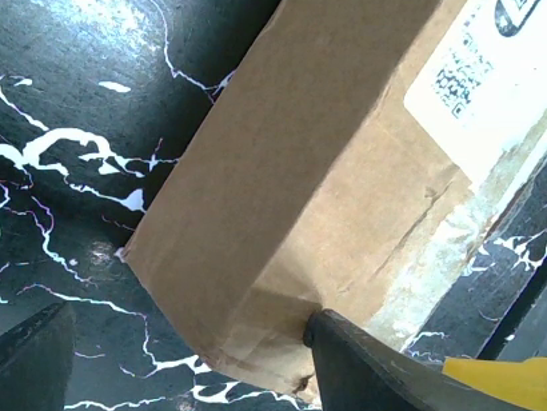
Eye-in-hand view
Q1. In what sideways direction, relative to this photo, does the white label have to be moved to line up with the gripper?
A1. Left.

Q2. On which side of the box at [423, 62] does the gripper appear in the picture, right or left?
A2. Left.

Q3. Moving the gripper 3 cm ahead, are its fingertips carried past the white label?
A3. No.

